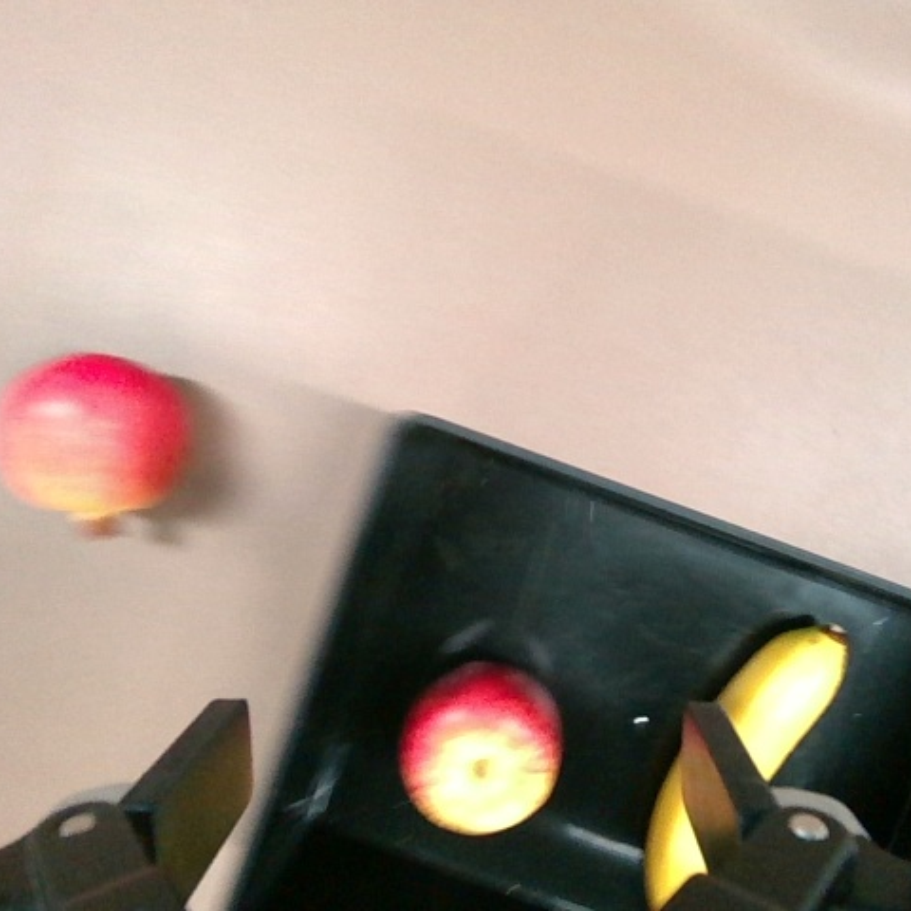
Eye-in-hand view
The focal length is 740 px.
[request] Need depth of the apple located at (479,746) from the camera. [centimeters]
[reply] 32.6 centimeters
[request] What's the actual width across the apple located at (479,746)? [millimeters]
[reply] 76 millimeters
